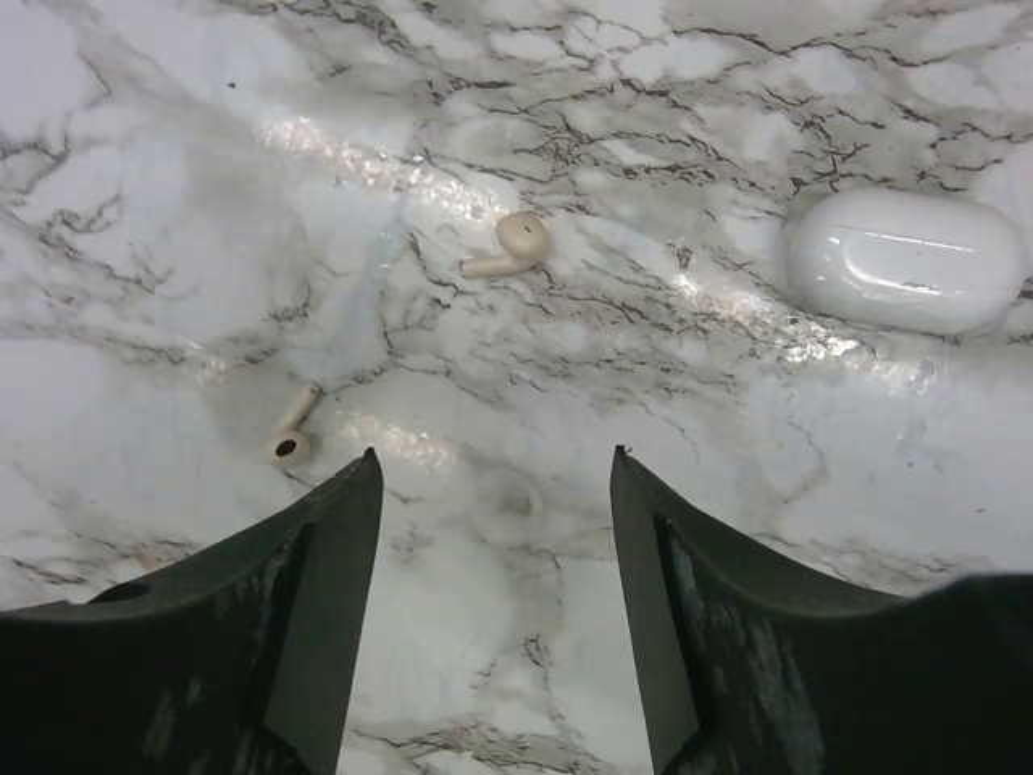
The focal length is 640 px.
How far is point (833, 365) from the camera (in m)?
0.213
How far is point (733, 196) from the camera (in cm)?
20.8
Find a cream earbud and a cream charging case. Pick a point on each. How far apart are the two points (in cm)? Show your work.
Cream earbud: at (522, 234), depth ≈ 21.3 cm
Cream charging case: at (880, 257), depth ≈ 18.5 cm
Offset in the image plane ≈ 10.6 cm
Depth offset = 21.3 - 18.5 = 2.8 cm
Straight-line distance = √(offset in the image plane² + depth offset²) = √(10.6² + 2.8²) = 11.0 cm
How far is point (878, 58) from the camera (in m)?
0.199
